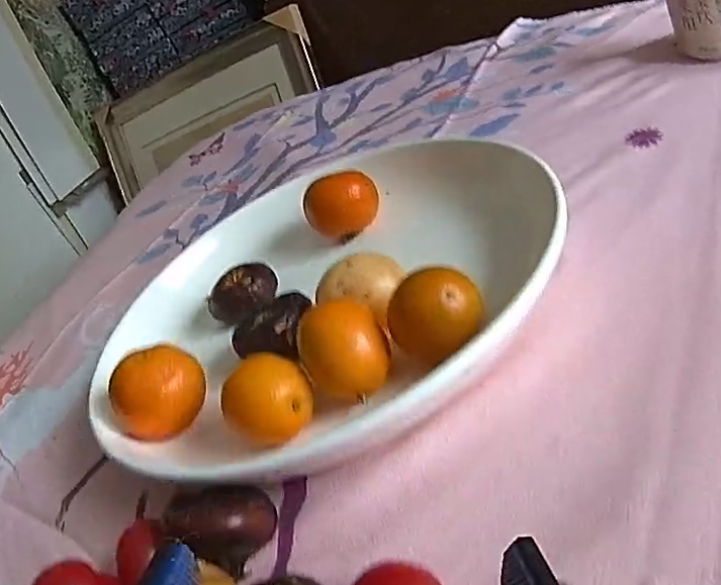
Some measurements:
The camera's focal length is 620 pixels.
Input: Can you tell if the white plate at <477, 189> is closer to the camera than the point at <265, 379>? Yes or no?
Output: No
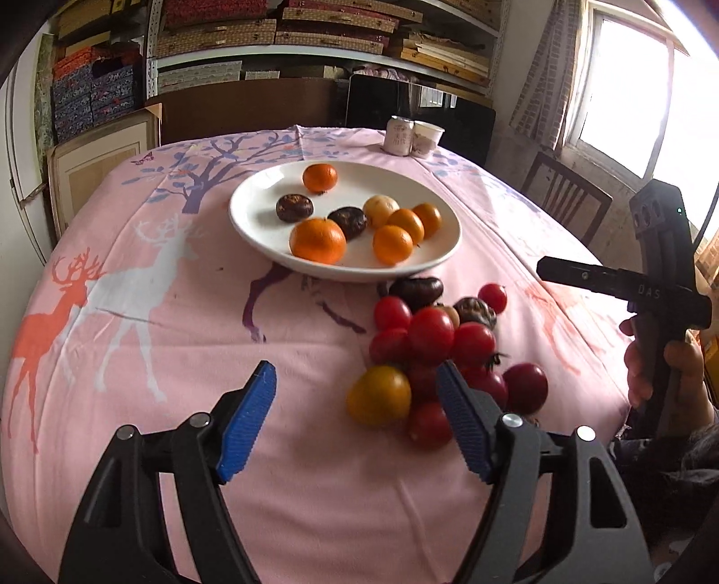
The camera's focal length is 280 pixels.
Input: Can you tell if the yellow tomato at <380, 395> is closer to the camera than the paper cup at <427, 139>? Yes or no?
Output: Yes
